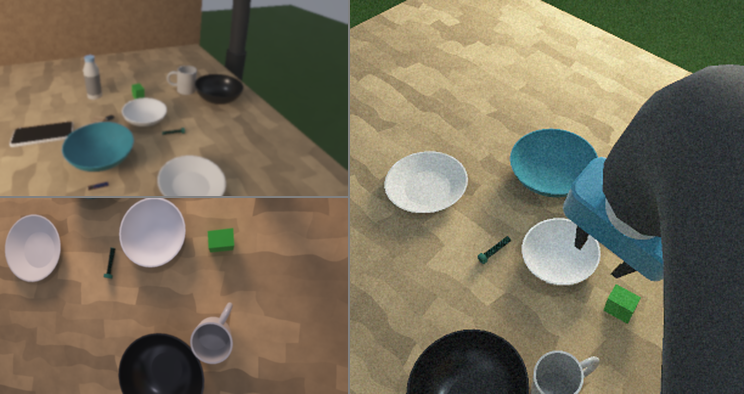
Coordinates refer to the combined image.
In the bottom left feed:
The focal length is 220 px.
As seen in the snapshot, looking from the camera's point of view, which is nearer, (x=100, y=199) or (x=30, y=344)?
(x=100, y=199)

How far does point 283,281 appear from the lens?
1.296ft

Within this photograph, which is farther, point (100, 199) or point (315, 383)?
point (100, 199)

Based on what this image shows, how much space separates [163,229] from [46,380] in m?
0.44

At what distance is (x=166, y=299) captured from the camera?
1.457 ft

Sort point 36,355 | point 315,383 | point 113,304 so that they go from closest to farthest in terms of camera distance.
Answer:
point 315,383
point 113,304
point 36,355

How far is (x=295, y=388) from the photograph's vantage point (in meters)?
0.39

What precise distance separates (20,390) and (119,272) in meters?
0.38

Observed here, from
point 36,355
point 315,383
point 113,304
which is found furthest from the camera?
point 36,355

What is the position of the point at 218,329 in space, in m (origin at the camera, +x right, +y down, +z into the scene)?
(0.085, 0.064, 0.418)

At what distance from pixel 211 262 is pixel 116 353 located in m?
0.28

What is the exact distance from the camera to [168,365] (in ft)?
1.45

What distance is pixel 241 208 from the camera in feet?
1.34

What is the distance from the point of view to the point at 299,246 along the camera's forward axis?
389mm

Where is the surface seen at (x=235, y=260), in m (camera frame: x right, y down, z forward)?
(0.116, -0.067, 0.413)

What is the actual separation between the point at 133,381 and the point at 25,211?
465 mm

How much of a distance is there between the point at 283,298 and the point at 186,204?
0.26 meters

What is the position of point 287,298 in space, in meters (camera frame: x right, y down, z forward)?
(0.203, 0.003, 0.394)

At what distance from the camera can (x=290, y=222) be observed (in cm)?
39.1

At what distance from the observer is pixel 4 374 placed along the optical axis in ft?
1.77

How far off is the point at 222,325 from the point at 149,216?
26.0 cm

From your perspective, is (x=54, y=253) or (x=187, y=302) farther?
(x=54, y=253)

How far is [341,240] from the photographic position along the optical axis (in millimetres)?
374
